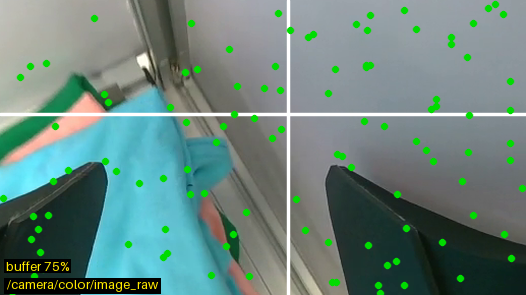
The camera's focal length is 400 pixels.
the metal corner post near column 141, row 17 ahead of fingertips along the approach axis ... 5.5 inches
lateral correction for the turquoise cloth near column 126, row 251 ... Left: 1.9 inches
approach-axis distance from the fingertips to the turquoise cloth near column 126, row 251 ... 0.3 inches
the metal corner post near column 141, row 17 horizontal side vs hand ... Left
